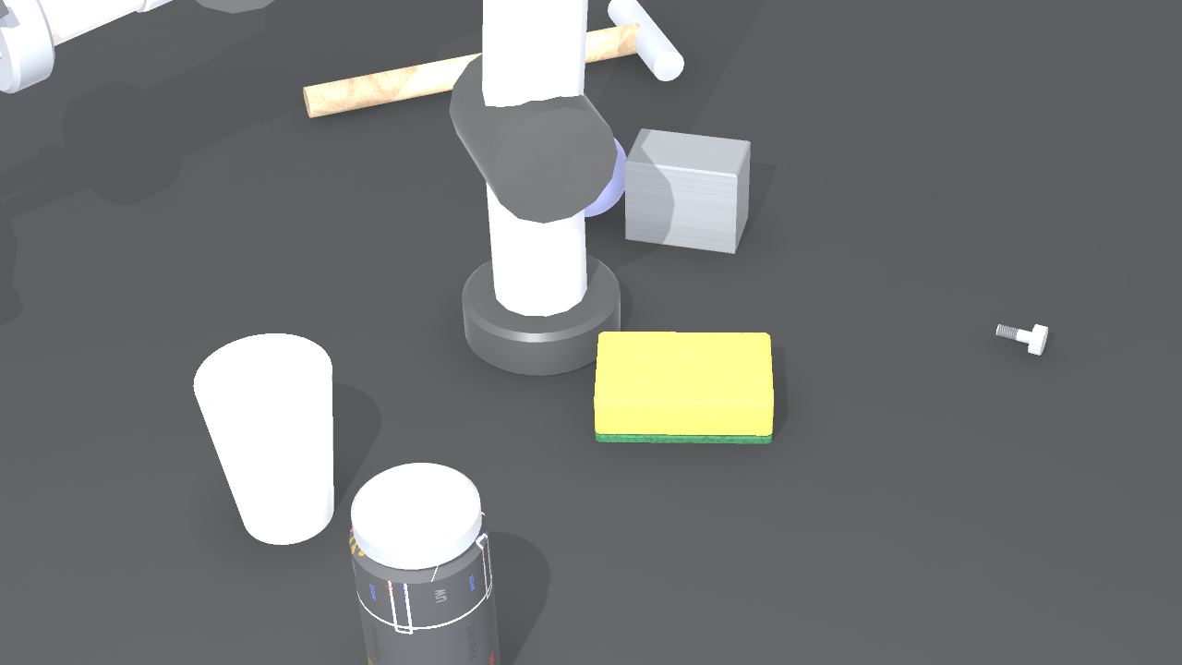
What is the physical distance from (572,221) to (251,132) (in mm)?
396

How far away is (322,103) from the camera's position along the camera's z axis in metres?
1.376

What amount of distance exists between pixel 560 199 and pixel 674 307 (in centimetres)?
16.2

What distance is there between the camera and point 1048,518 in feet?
3.322

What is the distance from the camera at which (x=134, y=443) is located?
108.6cm

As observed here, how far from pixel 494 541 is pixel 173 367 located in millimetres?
276

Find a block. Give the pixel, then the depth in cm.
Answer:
(687,190), 120.4 cm

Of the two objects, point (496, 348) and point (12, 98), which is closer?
point (496, 348)

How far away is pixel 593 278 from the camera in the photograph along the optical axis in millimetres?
1151

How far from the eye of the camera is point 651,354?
1.089m

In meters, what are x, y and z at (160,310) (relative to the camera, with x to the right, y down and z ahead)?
(-0.297, -0.015, 1.194)

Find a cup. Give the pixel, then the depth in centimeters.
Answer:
[276,447], 95.5 centimeters

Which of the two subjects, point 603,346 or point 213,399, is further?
point 603,346

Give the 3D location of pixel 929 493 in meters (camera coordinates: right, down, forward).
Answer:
(0.201, 0.096, 1.032)

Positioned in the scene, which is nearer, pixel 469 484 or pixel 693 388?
pixel 469 484

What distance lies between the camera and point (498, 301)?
1.134 m

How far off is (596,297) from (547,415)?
0.293 ft

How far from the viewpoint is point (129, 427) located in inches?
43.27

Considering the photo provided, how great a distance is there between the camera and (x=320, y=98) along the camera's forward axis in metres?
1.374
